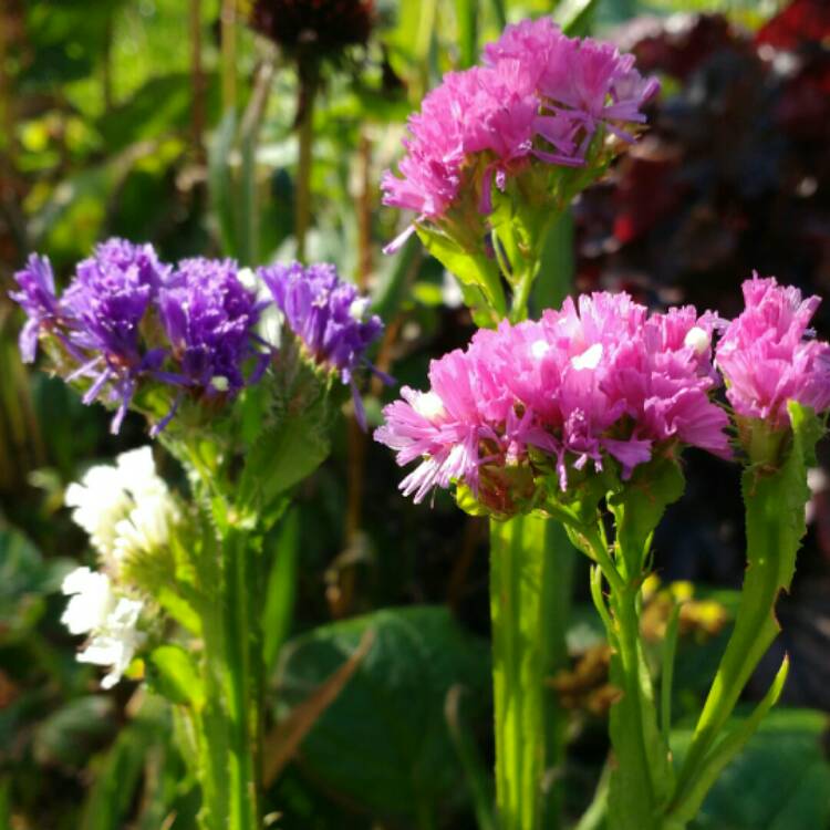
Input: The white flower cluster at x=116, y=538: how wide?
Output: 1.2 cm
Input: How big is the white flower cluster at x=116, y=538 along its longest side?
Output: 2.9 cm
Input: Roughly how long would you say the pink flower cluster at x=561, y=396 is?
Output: 3.5 cm
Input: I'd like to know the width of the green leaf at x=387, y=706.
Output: 3.4 cm
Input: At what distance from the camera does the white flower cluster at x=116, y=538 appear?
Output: 22.5 cm
